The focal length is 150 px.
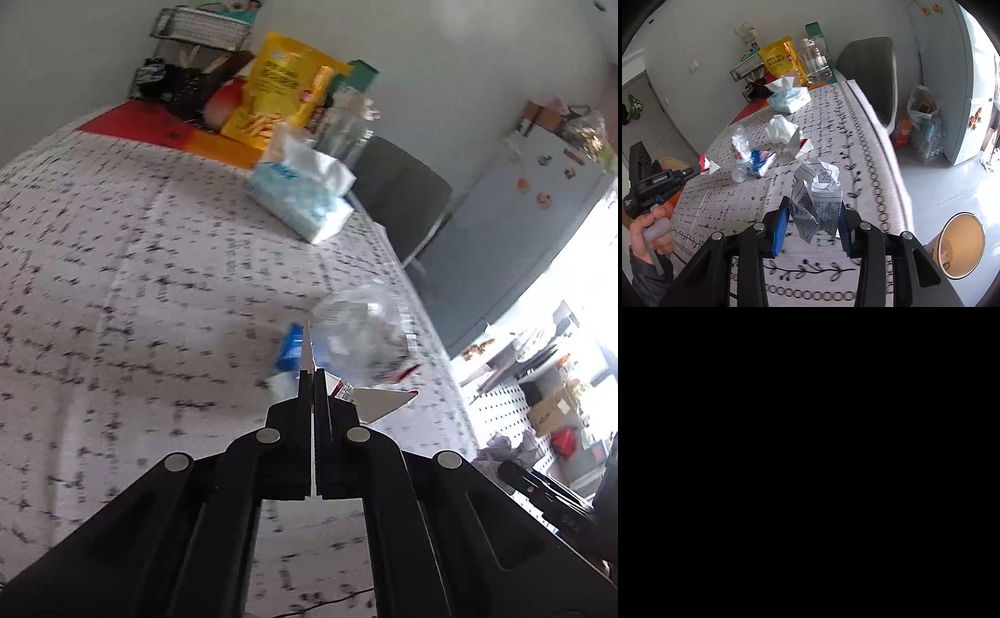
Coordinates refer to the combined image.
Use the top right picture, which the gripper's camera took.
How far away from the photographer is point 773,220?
0.086 m

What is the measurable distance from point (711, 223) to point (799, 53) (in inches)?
28.83

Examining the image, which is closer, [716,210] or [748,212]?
[748,212]

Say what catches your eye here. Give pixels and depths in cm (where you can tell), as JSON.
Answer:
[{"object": "clear jar", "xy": [814, 62]}, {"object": "crumpled printed paper", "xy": [816, 198], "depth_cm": 9.3}, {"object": "grey chair", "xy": [872, 71], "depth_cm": 67.5}, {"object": "tan bin", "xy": [962, 245]}, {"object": "fridge", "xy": [957, 71]}, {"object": "crushed clear plastic bottle", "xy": [740, 153]}]

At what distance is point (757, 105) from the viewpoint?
29.05 inches

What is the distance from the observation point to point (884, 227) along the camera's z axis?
0.134 metres

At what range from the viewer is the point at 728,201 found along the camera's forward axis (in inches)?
10.13

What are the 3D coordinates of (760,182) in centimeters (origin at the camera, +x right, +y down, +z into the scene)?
(-9.6, 3.9, 26.2)

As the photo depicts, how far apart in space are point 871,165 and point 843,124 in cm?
12.9

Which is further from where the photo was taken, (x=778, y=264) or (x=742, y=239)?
(x=778, y=264)

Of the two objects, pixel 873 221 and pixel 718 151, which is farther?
pixel 718 151

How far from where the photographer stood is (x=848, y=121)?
298 mm

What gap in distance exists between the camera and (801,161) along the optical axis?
10.33 inches

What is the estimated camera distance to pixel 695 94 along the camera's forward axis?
37.91 inches

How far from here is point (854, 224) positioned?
3.18 inches

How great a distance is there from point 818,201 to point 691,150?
2141 millimetres

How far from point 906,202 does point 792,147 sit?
21.2 cm

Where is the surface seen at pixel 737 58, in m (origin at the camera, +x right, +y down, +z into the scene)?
(-0.562, -0.794, 0.800)
